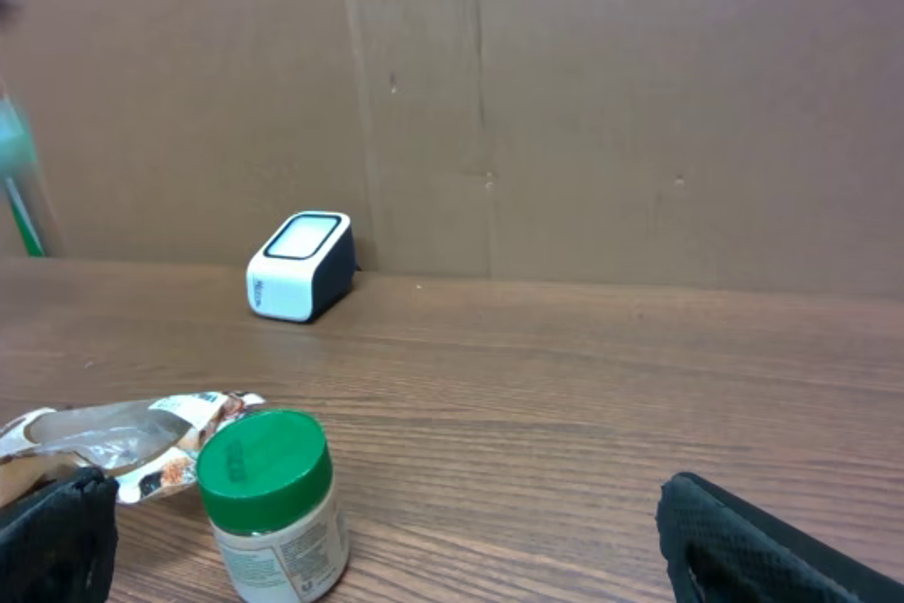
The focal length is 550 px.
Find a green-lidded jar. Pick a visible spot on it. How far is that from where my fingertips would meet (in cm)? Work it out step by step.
Where the fingertips would meet: pixel (399, 498), depth ≈ 9.5 cm
Green-lidded jar: pixel (265, 468), depth ≈ 26.2 cm
Ahead = object depth - fingertip depth = 26.2 - 9.5 = 16.7 cm
Right of the fingertips ≈ -6.5 cm
Down from the fingertips ≈ 4.7 cm
Distance = √(ahead² + right² + down²) = √(16.7² + (-6.5)² + 4.7²) = 18.5 cm
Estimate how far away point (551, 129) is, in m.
0.56
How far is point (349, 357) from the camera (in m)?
0.52
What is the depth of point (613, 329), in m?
0.51
